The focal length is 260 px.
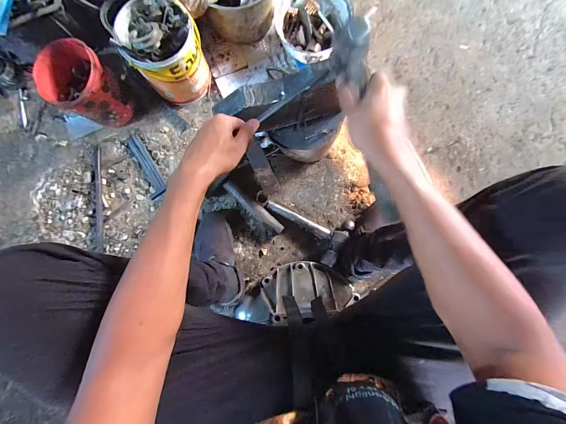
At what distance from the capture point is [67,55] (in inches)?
25.14

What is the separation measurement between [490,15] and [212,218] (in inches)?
42.70

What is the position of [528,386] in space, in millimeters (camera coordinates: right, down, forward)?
(189, 134, 199)

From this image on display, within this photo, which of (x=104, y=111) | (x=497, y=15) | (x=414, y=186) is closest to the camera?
(x=414, y=186)

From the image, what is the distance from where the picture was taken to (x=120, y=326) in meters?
0.259

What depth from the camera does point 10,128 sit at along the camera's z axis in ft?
2.448

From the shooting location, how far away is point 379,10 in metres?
0.829

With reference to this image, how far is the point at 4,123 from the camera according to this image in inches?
29.36

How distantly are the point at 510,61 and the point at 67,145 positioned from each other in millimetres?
1366

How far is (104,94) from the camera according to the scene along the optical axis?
0.636 m

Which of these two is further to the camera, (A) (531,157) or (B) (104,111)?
(A) (531,157)

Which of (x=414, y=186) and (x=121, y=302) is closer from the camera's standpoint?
(x=121, y=302)

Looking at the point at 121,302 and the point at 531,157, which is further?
the point at 531,157

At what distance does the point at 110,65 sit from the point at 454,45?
1087 millimetres

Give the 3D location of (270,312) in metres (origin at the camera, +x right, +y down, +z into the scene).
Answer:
(-0.028, 0.224, 0.573)

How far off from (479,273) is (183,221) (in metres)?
0.324

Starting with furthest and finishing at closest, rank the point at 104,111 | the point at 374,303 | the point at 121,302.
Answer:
1. the point at 104,111
2. the point at 374,303
3. the point at 121,302

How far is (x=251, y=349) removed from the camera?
14.95 inches

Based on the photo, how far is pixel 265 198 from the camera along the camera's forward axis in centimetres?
72.1

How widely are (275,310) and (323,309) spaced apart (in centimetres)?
18.2

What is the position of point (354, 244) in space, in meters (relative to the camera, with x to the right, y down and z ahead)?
(0.185, 0.083, 0.663)

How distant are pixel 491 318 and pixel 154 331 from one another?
0.338 meters

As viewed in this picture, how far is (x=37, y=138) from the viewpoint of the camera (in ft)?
2.469
